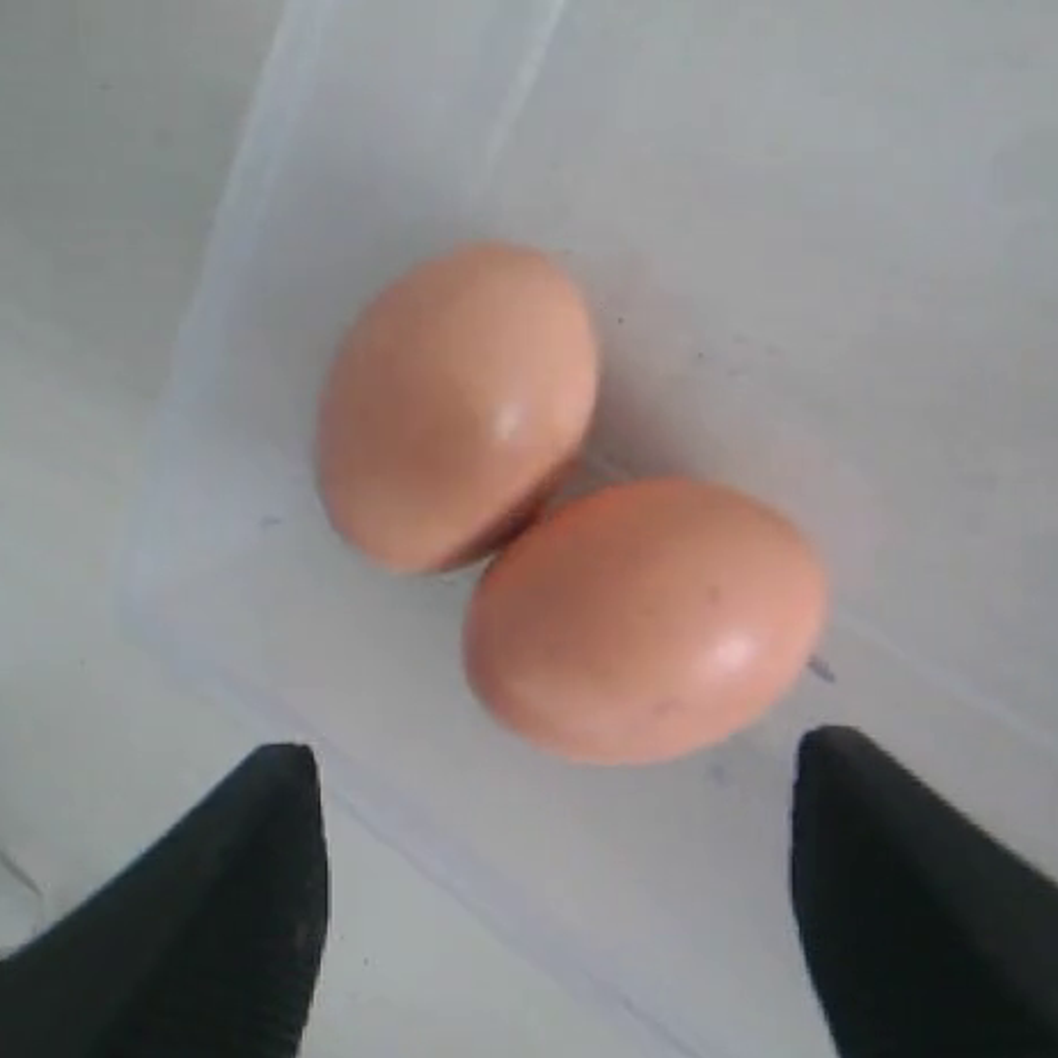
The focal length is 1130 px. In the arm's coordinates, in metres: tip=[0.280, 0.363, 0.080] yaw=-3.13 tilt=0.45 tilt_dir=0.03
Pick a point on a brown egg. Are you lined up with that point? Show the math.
Brown egg: at (649, 619)
Where the gripper would land: (695, 639)
Gap right in the picture ≈ -0.007 m
Gap up in the picture ≈ 0.002 m
Picture right, in the arm's axes = (cos(yaw), sin(yaw)) = (cos(-3.13), sin(-3.13)) = (-1.000, -0.012)
Picture up, in the arm's axes = (-sin(yaw), cos(yaw)) = (0.012, -1.000)
Move = gap right × picture right + gap up × picture up = -0.007 × (-1.000, -0.012) + 0.002 × (0.012, -1.000) = (0.007, -0.002) m
New position = tip + move = (0.280, 0.363) + (0.007, -0.002) = (0.287, 0.361) m
Length of the move = √(0.007² + (-0.002)²) = 0.007 m
Lined up (within 0.02 m)? 0.007 < 0.02, so yes
